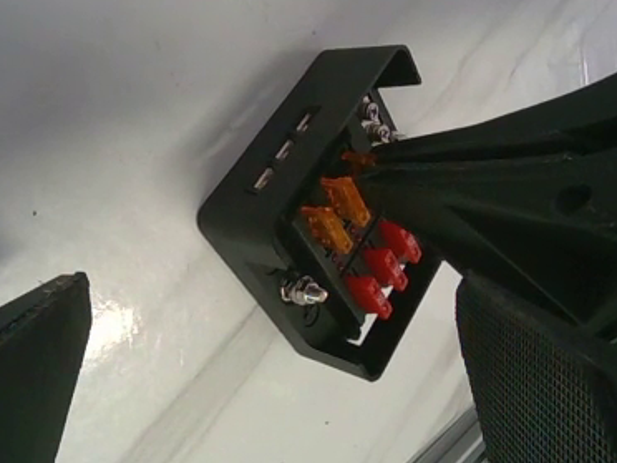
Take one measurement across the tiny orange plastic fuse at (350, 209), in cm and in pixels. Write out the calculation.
Physical span ≈ 1.7 cm
Edge pixels: (335, 178), (360, 227)
Span in pixels = √((360 − 335)² + (227 − 178)²) = 55 px
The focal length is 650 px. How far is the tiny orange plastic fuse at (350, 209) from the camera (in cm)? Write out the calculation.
Depth = focal length × physical span ÷ span in pixels = 650 × 1.7 ÷ 55 = 20.1 cm
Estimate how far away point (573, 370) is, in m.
0.093
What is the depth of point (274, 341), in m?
0.234
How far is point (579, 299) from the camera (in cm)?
16.3
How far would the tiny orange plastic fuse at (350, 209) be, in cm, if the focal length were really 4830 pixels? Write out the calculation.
Depth = focal length × physical span ÷ span in pixels = 4830 × 1.7 ÷ 55 = 149.3 cm
